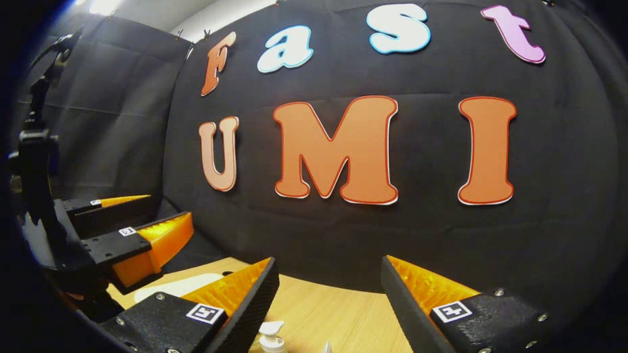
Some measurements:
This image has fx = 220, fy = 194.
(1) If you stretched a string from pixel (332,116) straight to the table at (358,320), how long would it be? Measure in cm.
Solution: 61.9 cm
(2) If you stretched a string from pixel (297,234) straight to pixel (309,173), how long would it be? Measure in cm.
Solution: 20.9 cm
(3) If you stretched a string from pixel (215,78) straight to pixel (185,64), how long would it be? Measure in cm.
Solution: 33.4 cm
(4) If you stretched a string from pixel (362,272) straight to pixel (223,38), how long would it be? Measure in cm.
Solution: 117.5 cm
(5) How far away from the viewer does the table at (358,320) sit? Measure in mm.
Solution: 474 mm
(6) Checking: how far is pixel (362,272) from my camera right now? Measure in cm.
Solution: 55.9 cm
